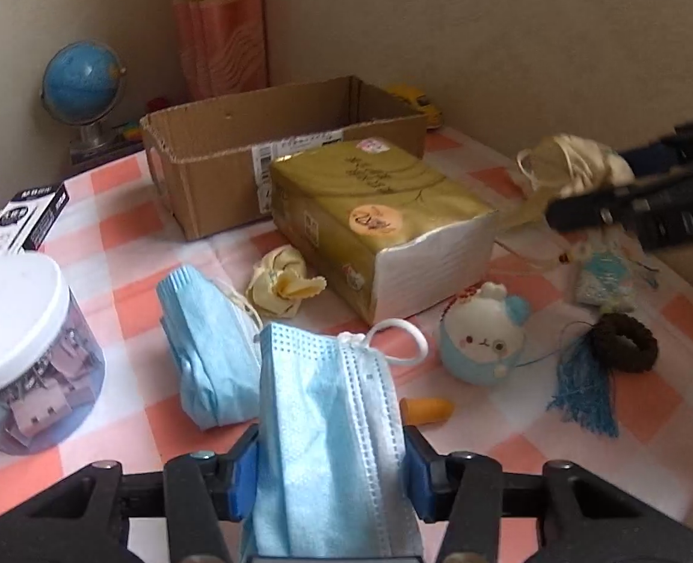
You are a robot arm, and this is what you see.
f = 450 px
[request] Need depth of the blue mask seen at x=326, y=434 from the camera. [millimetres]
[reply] About 126 mm from the camera.
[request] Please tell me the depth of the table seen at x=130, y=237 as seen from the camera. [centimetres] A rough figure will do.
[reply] Its depth is about 34 cm.
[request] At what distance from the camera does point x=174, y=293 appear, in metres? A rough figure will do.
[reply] Maybe 0.22 m.
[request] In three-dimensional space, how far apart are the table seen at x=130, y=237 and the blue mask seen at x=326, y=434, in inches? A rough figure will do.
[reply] 12 in
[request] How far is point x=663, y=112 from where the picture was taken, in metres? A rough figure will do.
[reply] The camera is 0.30 m from point x=663, y=112.
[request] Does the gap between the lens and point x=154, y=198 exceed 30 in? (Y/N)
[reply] N
